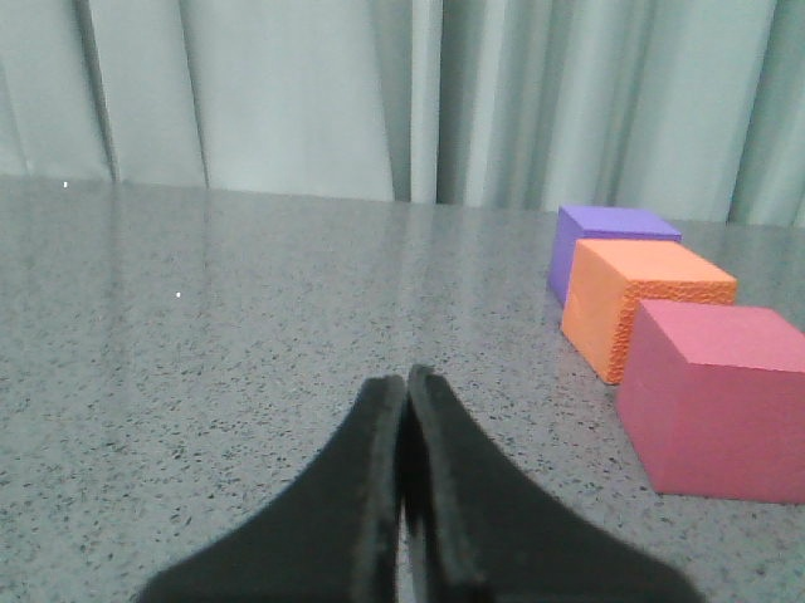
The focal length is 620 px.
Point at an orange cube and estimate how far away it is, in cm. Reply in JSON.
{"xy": [619, 273], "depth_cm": 31.0}
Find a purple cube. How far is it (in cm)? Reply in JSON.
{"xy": [580, 220], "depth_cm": 40.2}
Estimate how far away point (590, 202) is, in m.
0.668
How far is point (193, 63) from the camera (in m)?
0.618
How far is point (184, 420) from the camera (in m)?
0.270
